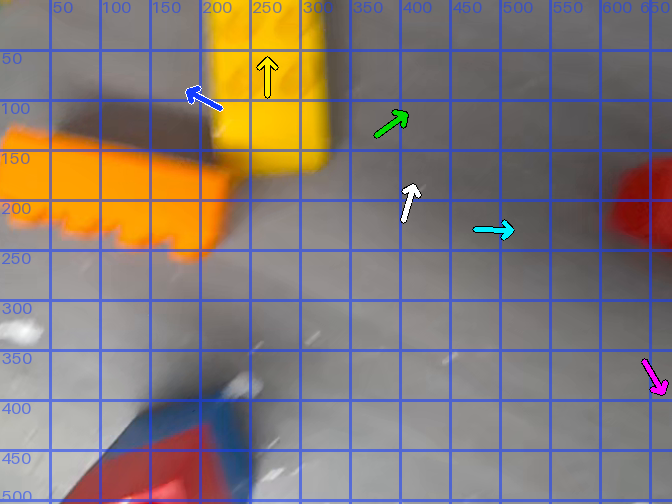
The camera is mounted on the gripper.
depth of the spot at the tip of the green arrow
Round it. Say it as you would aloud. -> Twenty-one centimetres.
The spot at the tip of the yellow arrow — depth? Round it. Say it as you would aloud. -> Nineteen centimetres.
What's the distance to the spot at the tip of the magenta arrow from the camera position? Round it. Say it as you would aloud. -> Twenty-two centimetres.
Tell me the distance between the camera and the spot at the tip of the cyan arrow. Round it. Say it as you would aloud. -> Twenty-two centimetres.
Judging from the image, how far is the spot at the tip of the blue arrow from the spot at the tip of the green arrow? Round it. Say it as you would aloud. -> Seven centimetres.
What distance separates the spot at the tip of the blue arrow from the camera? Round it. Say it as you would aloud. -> Twenty-one centimetres.
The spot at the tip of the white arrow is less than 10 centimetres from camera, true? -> No.
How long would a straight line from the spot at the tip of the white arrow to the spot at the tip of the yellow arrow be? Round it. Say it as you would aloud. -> Six centimetres.
